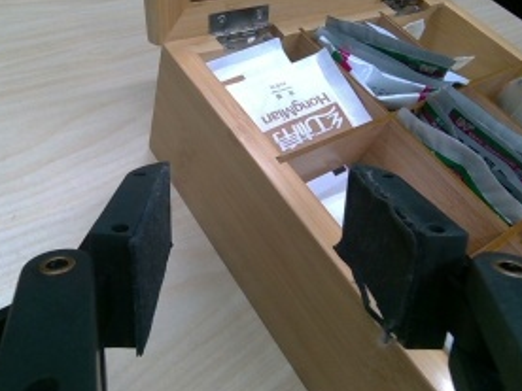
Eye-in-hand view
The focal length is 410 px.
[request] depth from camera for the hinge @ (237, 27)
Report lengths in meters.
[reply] 0.210
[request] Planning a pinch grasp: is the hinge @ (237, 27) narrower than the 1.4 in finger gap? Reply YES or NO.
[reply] YES.
